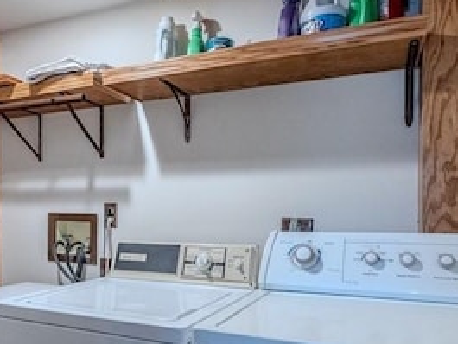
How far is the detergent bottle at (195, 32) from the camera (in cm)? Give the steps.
Opposite edges: (196, 10), (196, 54)
Physical span ~ 17.2 cm
Span in pixels = 54 - 10 = 44 px
Focal length ~ 440 px
Depth = focal length * physical span / span in pixels = 440 * 17.2 / 44 = 172.0 cm
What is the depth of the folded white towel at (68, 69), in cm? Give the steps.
Opposite edges: (24, 79), (107, 63)
Physical span ~ 35.2 cm
Span in pixels = sqrt((107 - 24)**2 + (79 - 63)**2) = 85 px
Depth = focal length * physical span / span in pixels = 440 * 35.2 / 85 = 182.2 cm
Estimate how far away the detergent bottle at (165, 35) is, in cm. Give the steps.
Opposite edges: (166, 15), (164, 59)
Physical span ~ 18.0 cm
Span in pixels = sqrt((166 - 164)**2 + (59 - 15)**2) = 44 px
Depth = focal length * physical span / span in pixels = 440 * 18.0 / 44 = 180.0 cm
